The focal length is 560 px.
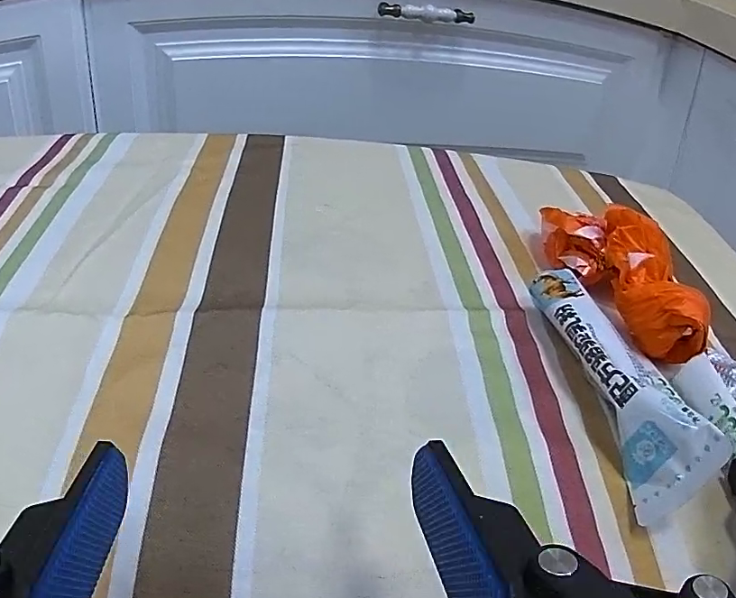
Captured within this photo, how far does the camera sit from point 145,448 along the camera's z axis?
0.599ft

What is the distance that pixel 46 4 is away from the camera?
1.544ft

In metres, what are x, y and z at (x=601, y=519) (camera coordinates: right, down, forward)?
(0.089, 0.079, 0.182)

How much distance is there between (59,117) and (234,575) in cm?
59.7

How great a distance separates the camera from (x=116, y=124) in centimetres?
59.3

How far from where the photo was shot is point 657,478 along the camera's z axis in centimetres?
18.2

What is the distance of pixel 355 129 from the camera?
0.67 meters

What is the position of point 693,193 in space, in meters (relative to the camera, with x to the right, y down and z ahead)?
(0.489, -0.155, 0.717)

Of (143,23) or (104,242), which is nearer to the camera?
(104,242)

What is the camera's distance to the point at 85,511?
86 mm

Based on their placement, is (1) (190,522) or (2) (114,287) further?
(2) (114,287)

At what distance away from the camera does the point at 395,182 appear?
0.38 m

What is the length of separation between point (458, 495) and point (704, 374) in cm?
20.5

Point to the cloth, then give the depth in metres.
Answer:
(0, 363), 0.201 metres

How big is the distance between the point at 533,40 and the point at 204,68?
16.44 inches

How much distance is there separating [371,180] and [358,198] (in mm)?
30

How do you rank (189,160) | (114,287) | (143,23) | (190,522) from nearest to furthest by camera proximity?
(190,522), (114,287), (189,160), (143,23)

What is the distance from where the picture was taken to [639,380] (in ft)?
0.66
